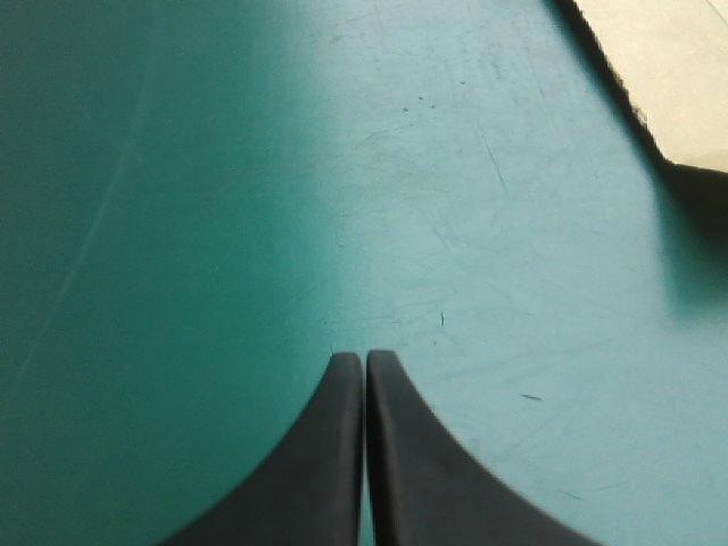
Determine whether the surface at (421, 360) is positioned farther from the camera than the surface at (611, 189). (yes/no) No
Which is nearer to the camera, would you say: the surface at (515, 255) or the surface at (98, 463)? surface at (98, 463)
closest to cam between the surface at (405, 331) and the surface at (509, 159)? surface at (405, 331)
